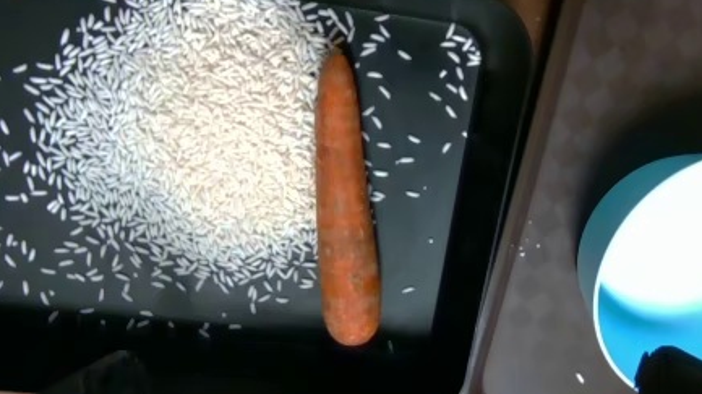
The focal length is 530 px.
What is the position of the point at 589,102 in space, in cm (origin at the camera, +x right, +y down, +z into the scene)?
(11.1, -4.4, 23.7)

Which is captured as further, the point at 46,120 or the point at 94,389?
the point at 46,120

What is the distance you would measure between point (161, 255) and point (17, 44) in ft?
0.354

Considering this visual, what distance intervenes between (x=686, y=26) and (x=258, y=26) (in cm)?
19.3

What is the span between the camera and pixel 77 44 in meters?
0.229

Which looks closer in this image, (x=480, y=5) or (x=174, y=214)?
(x=480, y=5)

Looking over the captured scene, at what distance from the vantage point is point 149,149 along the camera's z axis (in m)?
0.240

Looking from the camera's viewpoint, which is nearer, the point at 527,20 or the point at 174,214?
the point at 527,20

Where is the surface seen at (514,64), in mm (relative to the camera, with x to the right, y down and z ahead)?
(68, -56, 215)

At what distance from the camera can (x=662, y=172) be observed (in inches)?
8.61

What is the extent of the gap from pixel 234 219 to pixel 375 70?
0.309 feet

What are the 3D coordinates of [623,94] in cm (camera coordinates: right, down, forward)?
(12.8, -4.8, 23.6)

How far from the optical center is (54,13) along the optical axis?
0.741 feet

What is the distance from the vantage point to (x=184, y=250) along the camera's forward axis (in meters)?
0.255

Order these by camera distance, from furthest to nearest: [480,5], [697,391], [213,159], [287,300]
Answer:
[287,300]
[213,159]
[480,5]
[697,391]

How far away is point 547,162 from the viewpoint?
245 mm

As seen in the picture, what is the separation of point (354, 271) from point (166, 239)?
91 mm

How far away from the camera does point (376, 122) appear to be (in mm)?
239

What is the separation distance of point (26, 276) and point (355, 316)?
0.157 m

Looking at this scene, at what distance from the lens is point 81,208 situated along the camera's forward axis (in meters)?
0.249

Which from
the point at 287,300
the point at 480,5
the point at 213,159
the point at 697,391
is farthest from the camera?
the point at 287,300

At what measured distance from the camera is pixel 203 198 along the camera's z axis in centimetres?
24.6
